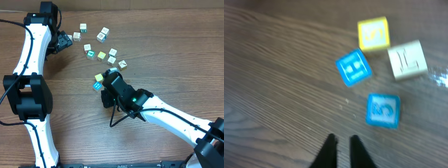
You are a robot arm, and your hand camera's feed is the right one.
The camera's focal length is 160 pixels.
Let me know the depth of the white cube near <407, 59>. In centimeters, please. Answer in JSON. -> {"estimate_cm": 14.6}
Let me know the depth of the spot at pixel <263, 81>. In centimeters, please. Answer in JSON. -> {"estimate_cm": 24.9}
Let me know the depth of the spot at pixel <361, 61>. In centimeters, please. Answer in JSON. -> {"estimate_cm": 16.3}
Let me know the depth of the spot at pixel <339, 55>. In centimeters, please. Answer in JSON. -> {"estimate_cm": 20.7}
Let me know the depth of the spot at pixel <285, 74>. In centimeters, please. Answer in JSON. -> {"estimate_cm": 23.5}
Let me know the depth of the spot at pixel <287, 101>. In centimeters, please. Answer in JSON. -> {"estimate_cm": 22.8}
